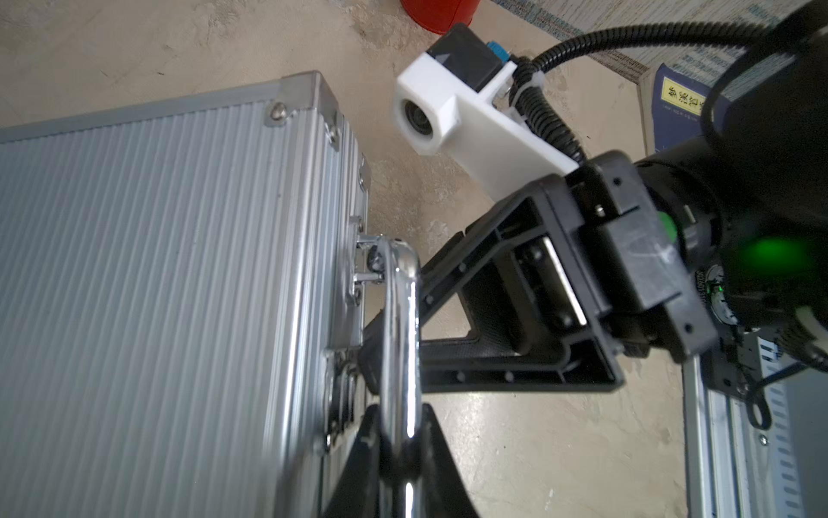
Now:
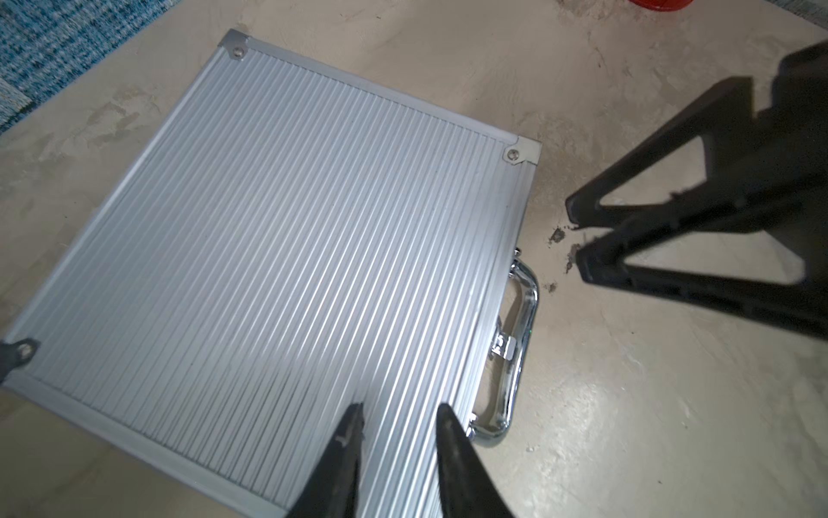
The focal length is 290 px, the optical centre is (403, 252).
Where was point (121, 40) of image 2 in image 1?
out of view
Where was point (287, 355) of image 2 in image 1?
out of view
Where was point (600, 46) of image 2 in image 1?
hidden
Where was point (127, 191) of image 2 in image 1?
out of view
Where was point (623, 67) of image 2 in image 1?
hidden
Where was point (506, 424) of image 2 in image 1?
hidden
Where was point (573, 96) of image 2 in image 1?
[390, 133]
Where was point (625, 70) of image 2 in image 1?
hidden
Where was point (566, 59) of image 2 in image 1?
[378, 96]
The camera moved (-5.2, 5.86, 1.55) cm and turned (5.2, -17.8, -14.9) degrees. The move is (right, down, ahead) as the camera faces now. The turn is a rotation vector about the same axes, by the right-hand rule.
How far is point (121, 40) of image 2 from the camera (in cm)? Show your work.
Same point in image 1: out of view, so can't triangulate
Depth by eye ≈ 24.9 cm
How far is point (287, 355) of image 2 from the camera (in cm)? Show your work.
Same point in image 1: out of view, so can't triangulate
Depth by eye ≈ 12.6 cm
